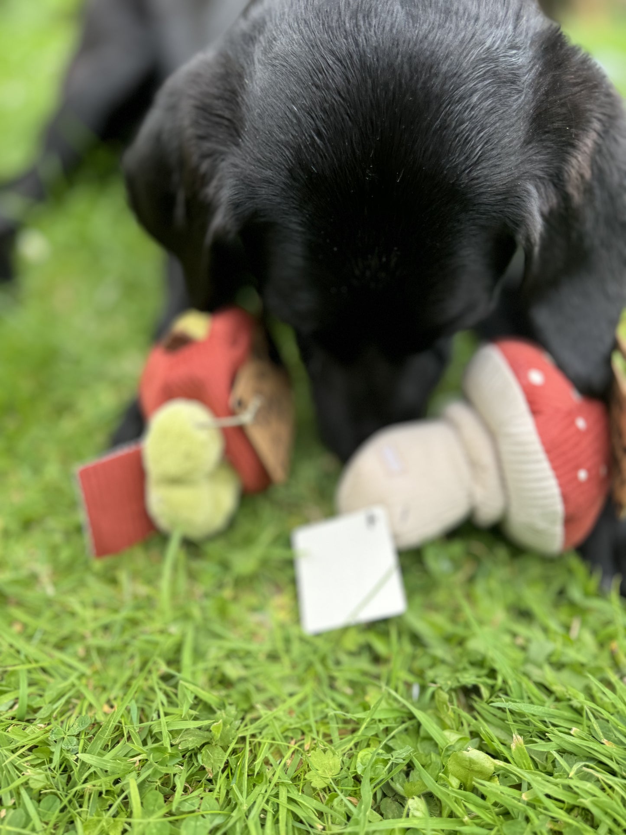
### Determine the physical width of the mushroom plush toy located at (x=492, y=457). Report lengths in m.
Close to 0.104 m.

### How wide must the gripper open to fit around the white paper tag, in m?
Around 0.062 m across.

### How far is the mushroom plush toy located at (x=492, y=457) from me, looking through this camera, in m?
Roughly 0.497 m from the viewpoint.

### wondering how long the red mushroom cap located at (x=542, y=443) is
Report lengths in m.
0.115 m end to end.

### Next: overall length of the mushroom plush toy located at (x=492, y=457). Report lengths in m.
Roughly 0.151 m at its longest.

